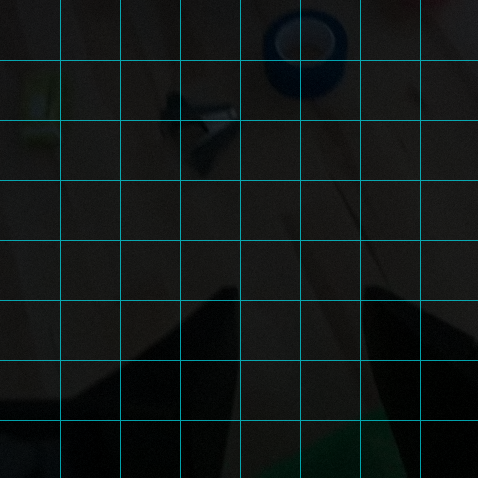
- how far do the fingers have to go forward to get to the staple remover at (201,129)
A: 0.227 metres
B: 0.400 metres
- A
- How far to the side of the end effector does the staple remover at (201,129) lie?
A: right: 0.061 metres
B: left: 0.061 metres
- B
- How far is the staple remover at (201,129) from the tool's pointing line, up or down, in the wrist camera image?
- up: 0.018 metres
